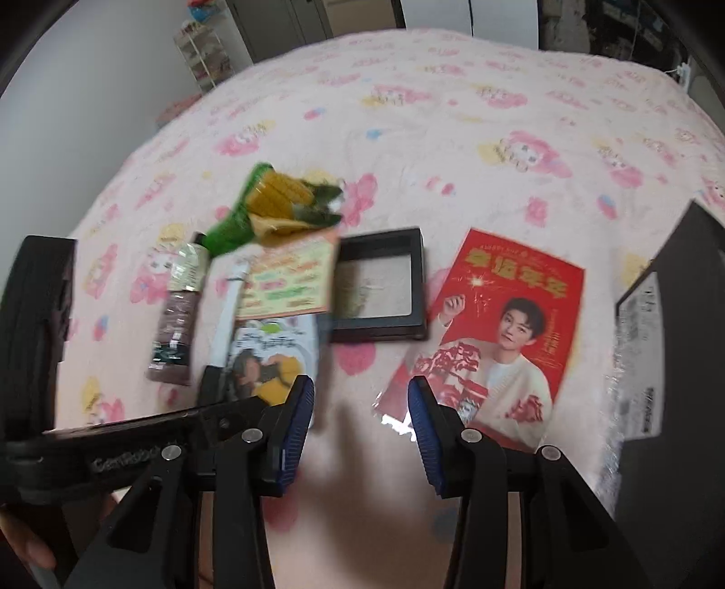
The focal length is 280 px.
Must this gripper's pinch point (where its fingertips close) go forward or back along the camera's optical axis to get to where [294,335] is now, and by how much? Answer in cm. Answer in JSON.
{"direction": "forward", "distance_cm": 2.8}

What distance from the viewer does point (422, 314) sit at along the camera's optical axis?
0.14 meters

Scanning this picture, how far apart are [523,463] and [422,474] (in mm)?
71

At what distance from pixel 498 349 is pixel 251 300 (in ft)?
0.55

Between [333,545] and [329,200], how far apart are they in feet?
0.84

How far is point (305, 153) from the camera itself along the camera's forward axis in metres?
0.27

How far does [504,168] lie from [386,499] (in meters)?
0.27

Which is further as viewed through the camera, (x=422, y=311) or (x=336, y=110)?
(x=336, y=110)

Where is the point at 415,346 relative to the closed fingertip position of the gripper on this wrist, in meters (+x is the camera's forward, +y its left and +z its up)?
(0.024, -0.031, 0.016)

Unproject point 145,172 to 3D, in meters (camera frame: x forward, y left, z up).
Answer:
(0.396, 0.439, 0.281)

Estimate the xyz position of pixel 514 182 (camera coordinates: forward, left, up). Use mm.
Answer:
(193, -132, 108)

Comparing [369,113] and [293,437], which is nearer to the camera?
[293,437]

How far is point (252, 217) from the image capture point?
0.687ft

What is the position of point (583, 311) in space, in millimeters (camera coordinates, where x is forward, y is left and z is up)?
(135, -142, -1)

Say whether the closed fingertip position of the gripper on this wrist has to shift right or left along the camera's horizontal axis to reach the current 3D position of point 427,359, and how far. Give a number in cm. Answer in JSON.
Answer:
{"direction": "right", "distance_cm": 3.7}

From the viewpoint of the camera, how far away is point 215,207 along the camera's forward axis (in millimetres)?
260

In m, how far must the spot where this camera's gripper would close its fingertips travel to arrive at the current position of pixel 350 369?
0.03

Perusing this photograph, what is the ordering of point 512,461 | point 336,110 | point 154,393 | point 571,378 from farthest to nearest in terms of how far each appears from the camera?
point 336,110
point 154,393
point 571,378
point 512,461

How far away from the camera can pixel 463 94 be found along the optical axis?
28.5cm

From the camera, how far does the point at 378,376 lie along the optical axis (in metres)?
0.15

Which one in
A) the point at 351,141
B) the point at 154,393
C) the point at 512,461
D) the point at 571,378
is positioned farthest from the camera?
the point at 351,141

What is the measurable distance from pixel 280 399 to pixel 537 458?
0.13 metres

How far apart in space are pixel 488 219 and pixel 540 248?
0.143 feet

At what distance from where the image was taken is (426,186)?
0.687 feet

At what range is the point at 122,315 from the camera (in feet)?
0.70

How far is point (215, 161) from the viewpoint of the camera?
0.31 meters

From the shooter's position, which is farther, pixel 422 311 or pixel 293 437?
pixel 422 311
